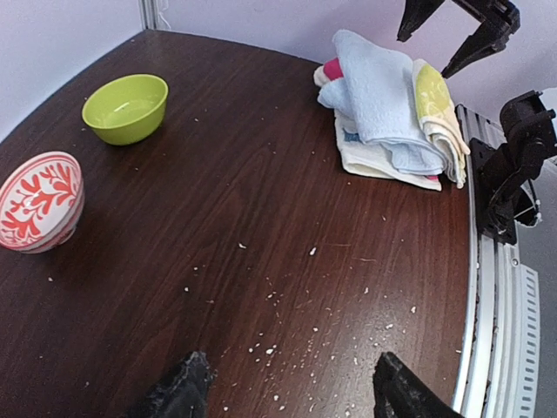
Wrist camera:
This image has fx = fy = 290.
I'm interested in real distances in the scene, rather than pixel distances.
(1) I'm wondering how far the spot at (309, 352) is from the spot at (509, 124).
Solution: 35.2 centimeters
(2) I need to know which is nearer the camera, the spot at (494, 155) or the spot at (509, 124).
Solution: the spot at (509, 124)
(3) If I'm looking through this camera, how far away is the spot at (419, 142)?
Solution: 30.1 centimeters
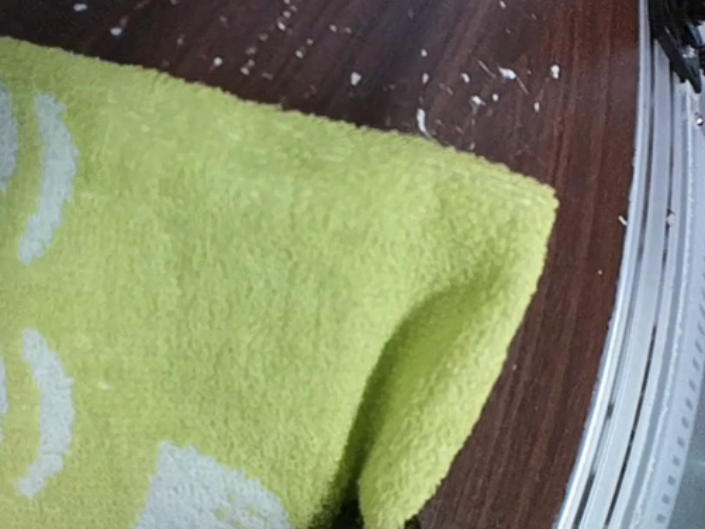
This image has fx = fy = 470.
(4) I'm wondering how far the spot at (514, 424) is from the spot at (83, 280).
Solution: 11.9 centimeters
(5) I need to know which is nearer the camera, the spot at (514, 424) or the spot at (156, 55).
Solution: the spot at (156, 55)
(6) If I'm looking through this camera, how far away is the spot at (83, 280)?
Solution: 6.2 centimeters
